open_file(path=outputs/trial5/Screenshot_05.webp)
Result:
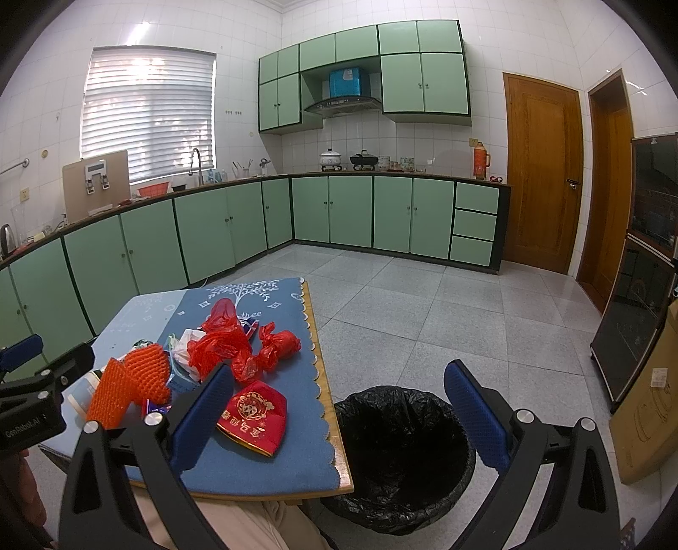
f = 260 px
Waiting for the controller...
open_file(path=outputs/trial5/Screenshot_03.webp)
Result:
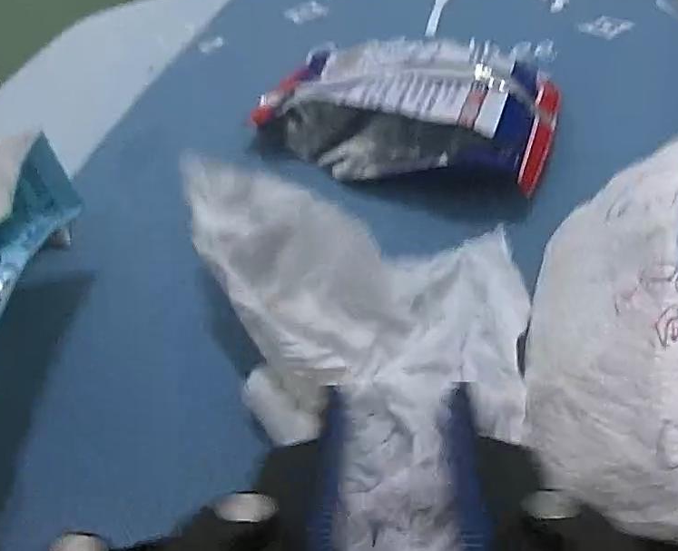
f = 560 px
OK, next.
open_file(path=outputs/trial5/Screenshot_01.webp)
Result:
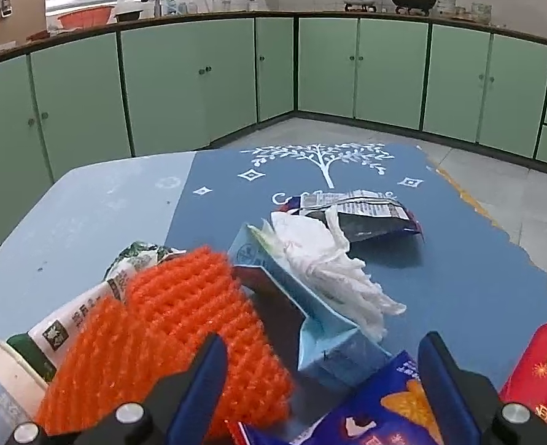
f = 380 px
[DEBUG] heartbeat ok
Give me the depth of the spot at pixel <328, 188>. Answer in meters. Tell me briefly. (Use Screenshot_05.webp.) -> The spot at pixel <328, 188> sits about 2.45 meters away.
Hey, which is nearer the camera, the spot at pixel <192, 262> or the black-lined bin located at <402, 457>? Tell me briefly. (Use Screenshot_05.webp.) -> It looks like the black-lined bin located at <402, 457> is nearer.
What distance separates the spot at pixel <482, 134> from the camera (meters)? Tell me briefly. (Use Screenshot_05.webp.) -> Roughly 1.96 meters from the viewpoint.
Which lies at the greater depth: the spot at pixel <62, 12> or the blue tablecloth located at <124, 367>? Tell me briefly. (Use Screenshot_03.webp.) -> The spot at pixel <62, 12> is more distant.
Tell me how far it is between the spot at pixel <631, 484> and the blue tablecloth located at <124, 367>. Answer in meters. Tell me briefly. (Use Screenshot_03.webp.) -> approx 0.15 meters
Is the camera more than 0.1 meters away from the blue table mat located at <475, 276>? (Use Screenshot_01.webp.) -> Yep
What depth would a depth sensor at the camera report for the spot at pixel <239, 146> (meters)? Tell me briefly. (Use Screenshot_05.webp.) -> 2.48 meters or so.
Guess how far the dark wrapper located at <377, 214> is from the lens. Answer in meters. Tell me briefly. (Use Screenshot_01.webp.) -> About 0.31 meters.
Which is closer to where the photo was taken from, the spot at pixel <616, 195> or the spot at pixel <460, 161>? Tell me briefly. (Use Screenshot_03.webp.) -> It's the spot at pixel <616, 195>.
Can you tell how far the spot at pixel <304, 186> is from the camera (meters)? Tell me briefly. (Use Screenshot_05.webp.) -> Maybe 2.57 meters.
